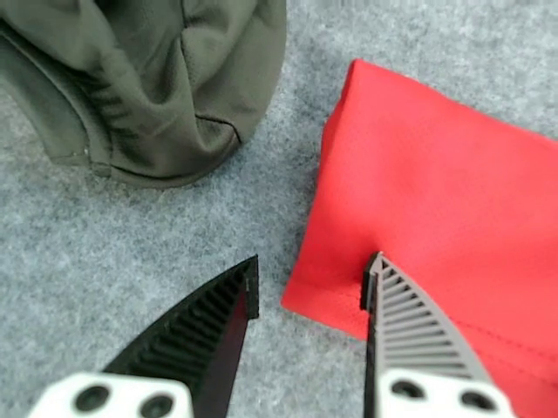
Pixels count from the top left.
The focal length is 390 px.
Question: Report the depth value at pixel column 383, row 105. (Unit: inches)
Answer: ~5.0 inches

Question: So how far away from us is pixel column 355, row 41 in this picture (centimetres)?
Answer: ~15.1 centimetres

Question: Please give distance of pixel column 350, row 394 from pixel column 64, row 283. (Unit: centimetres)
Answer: ~10.6 centimetres

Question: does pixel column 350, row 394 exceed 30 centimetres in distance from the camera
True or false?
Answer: false

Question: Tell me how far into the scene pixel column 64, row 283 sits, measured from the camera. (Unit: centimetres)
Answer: ~14.1 centimetres

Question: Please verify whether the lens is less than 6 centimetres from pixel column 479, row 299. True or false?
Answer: false

